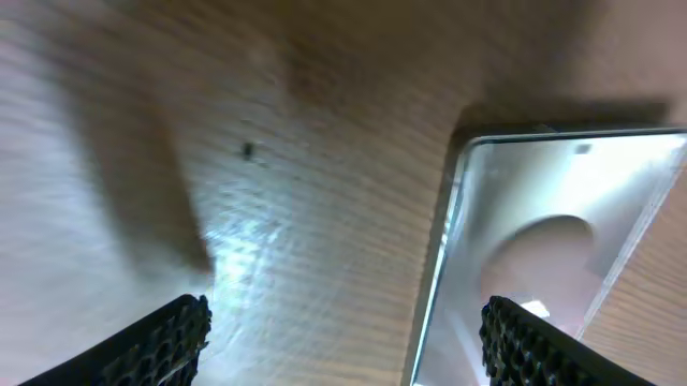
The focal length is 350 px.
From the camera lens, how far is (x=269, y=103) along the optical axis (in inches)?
3.24

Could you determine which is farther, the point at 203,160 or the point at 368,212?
the point at 368,212

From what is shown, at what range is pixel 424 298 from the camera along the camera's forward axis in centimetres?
12.9

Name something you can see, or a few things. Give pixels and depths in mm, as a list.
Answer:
- phone [547, 247]: 121 mm

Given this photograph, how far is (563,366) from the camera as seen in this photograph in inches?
2.66

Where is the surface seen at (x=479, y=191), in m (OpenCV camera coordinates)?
(0.038, -0.001, 0.101)

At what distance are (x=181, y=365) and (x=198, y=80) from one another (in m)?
0.07

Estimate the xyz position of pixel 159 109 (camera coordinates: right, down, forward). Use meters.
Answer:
(-0.042, -0.019, 0.077)

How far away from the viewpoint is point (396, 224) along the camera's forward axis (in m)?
0.11

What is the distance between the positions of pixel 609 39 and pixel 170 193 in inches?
4.92

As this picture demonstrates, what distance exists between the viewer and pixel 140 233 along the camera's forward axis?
0.299 ft

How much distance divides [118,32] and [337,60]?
1.77 inches

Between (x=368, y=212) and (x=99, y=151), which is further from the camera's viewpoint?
(x=368, y=212)

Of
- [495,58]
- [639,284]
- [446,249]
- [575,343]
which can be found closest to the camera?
[575,343]

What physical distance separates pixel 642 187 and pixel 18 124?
172 mm

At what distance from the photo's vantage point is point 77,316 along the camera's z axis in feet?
0.33

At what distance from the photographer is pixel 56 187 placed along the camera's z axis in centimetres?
8.0

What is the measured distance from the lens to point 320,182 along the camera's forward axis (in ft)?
0.32
